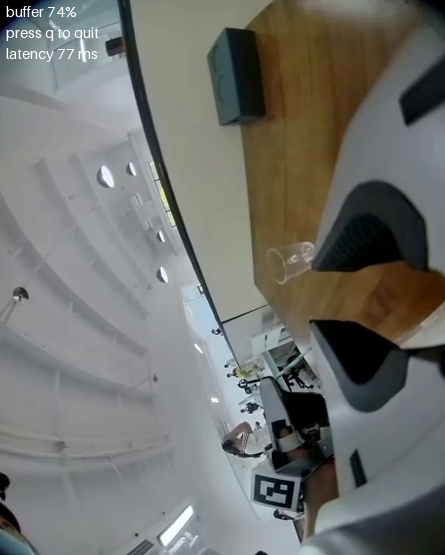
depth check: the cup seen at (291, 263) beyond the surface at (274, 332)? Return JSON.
{"result": false}
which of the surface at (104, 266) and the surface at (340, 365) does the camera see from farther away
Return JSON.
{"result": "surface at (104, 266)"}
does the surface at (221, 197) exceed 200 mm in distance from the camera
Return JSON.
{"result": true}
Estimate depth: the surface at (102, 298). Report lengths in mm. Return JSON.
{"result_mm": 3456}
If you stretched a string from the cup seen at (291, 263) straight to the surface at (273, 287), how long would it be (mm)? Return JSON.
{"result_mm": 354}
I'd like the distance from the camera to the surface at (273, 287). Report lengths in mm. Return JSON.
{"result_mm": 633}
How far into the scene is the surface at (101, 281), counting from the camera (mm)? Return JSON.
{"result_mm": 3598}
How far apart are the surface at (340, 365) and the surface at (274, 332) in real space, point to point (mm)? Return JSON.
{"result_mm": 1074}
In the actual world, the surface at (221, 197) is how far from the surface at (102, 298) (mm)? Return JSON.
{"result_mm": 4317}
